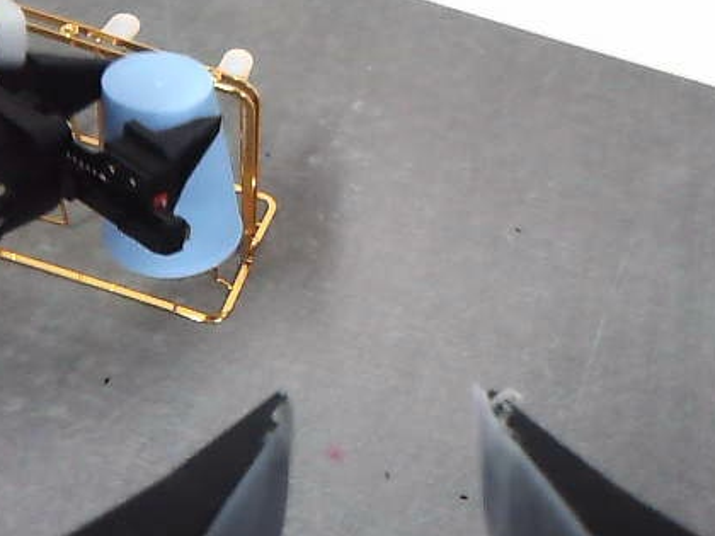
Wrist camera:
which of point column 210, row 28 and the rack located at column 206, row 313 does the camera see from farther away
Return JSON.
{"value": "point column 210, row 28"}
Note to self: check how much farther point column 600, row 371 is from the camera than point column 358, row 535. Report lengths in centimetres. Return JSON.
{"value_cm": 9.7}
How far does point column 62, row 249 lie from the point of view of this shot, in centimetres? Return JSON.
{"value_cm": 56.3}
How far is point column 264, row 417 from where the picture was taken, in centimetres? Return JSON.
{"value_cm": 11.6}
